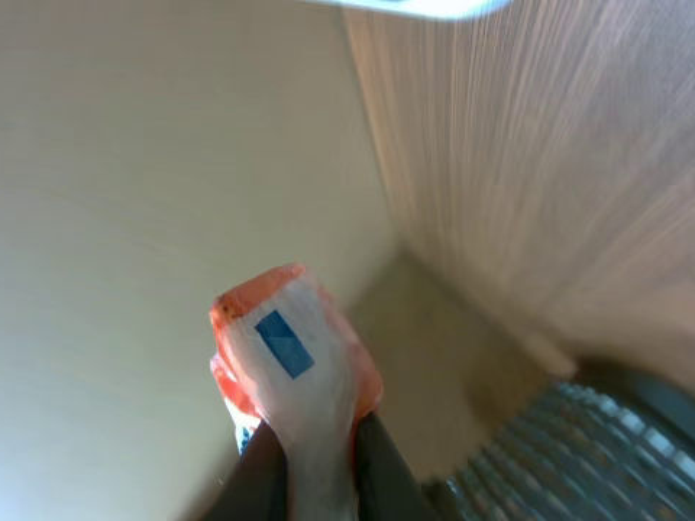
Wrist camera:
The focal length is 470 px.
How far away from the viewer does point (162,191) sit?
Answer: 315 millimeters
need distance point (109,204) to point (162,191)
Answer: 39 millimeters
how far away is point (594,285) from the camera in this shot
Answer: 414 millimeters
